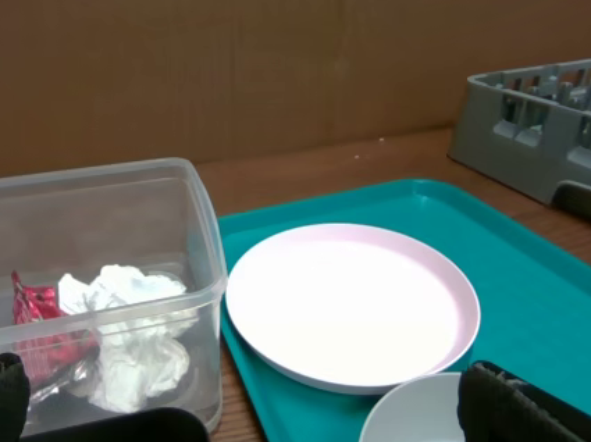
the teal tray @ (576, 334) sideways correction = Right 240 mm
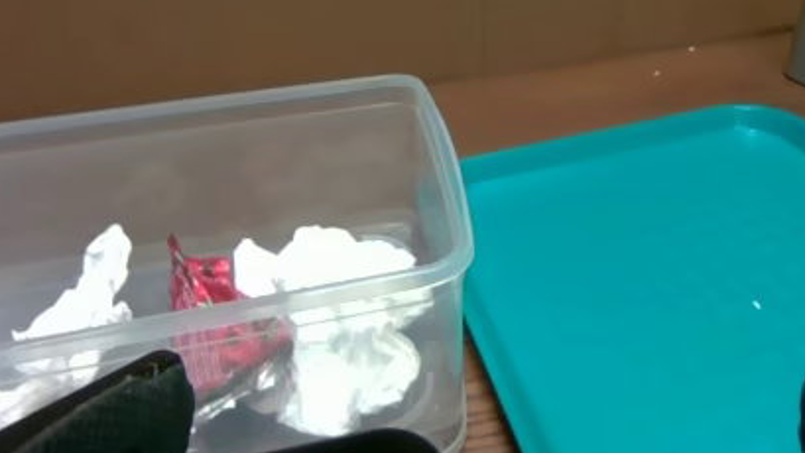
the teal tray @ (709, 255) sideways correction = Right 125 mm
